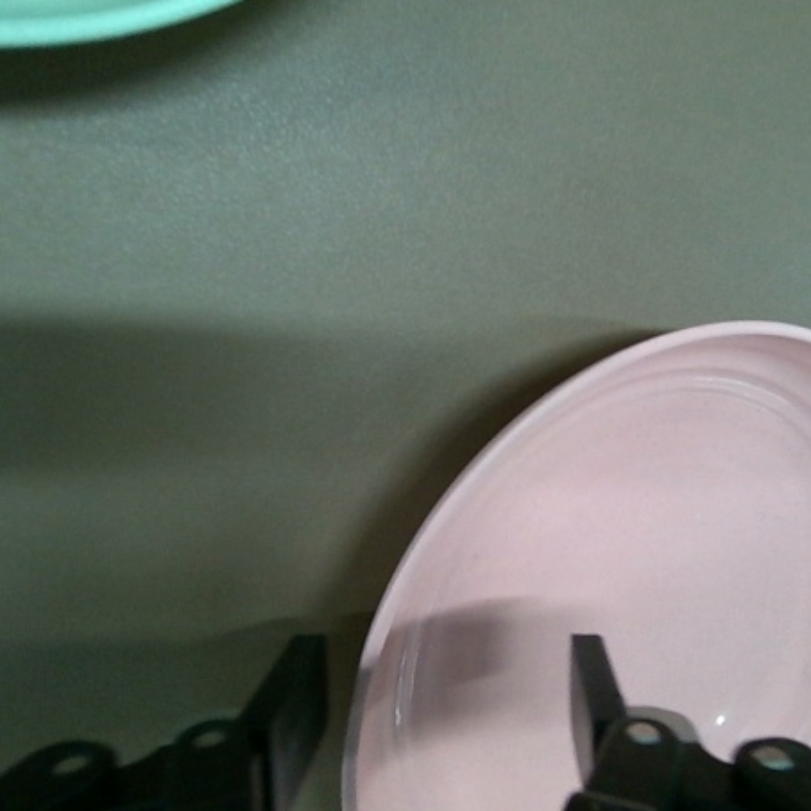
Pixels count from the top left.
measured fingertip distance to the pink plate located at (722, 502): 0.088 metres.
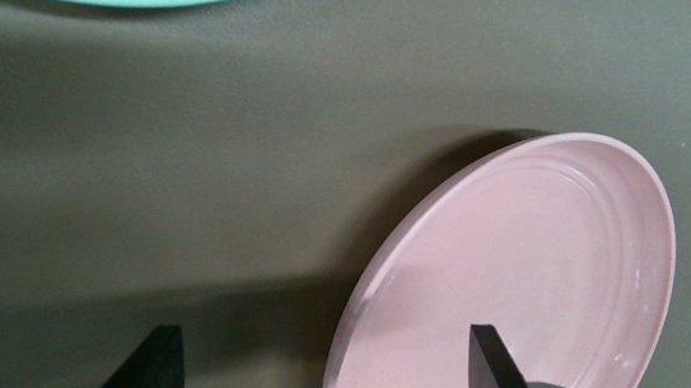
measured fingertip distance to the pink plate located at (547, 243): 0.123 metres.
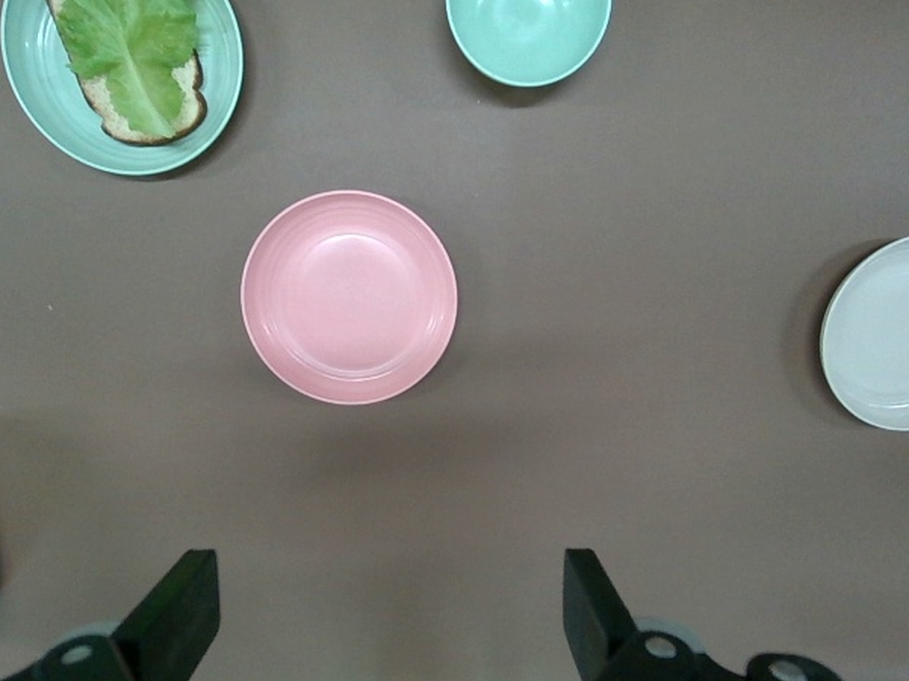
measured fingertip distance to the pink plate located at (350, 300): 0.414 metres.
